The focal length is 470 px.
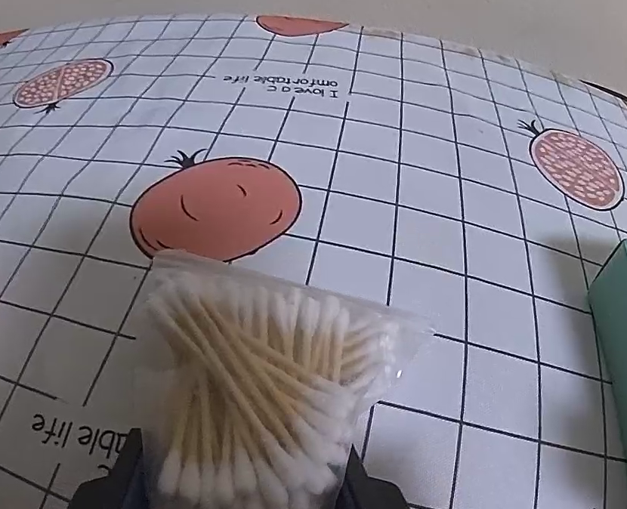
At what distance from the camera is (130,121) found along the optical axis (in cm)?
23.0

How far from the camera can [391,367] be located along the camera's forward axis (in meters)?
0.126

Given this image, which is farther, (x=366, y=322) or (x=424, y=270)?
(x=424, y=270)

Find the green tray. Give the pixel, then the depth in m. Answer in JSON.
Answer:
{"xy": [625, 361], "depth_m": 0.136}

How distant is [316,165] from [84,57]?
0.713 ft

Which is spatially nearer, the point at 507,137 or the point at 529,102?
the point at 507,137

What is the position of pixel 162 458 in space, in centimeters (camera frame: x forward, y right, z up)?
(9.5, -3.4, -4.6)

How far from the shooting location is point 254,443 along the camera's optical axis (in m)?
0.097

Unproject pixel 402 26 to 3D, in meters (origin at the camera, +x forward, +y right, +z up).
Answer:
(0.370, 0.084, 0.200)

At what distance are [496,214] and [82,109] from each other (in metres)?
0.228

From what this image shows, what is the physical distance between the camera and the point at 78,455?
0.117m

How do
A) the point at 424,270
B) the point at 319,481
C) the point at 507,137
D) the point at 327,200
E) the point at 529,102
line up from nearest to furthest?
1. the point at 319,481
2. the point at 424,270
3. the point at 327,200
4. the point at 507,137
5. the point at 529,102

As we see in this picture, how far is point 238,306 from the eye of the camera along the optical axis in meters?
0.122

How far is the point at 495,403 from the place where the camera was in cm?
13.8

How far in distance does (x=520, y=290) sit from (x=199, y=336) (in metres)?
0.123

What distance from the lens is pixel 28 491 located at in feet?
0.350

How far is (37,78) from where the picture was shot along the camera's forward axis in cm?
27.6

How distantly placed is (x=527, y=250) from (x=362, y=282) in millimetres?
76
